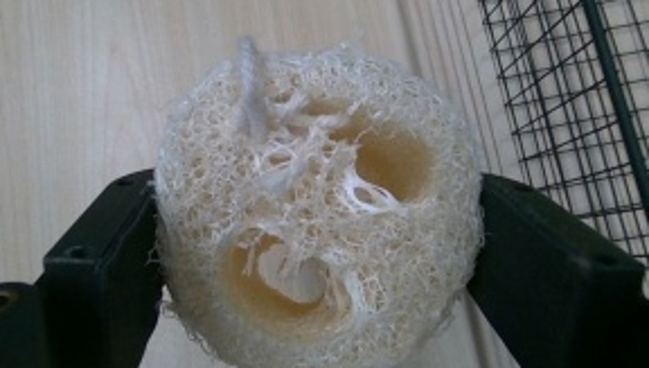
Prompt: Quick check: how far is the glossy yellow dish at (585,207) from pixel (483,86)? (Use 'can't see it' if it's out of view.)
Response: can't see it

